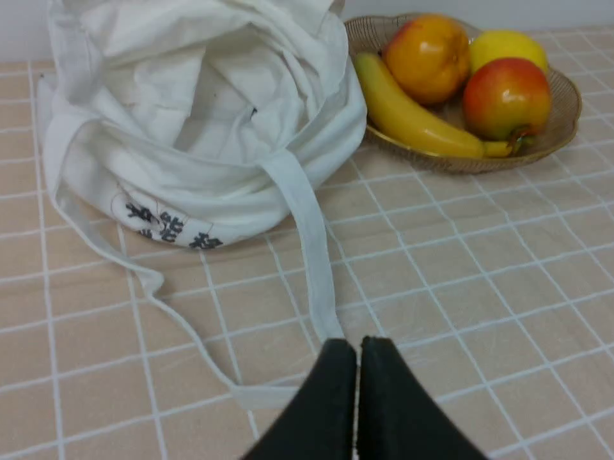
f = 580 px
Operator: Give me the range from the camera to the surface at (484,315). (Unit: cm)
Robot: From the lens, the surface at (484,315) is about 38.3 cm away.
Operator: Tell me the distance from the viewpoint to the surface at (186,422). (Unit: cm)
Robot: Relative to the camera, the surface at (186,422) sits at a depth of 31.3 cm.
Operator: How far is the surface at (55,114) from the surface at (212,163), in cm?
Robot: The surface at (212,163) lies at a distance from the surface at (55,114) of about 10.0 cm.
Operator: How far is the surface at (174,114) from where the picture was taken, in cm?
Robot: The camera is separated from the surface at (174,114) by 43.7 cm.
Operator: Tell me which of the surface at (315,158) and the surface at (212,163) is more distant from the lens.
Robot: Looking at the surface at (315,158) and the surface at (212,163), the one further back is the surface at (315,158).
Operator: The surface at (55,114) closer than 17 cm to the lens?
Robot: no
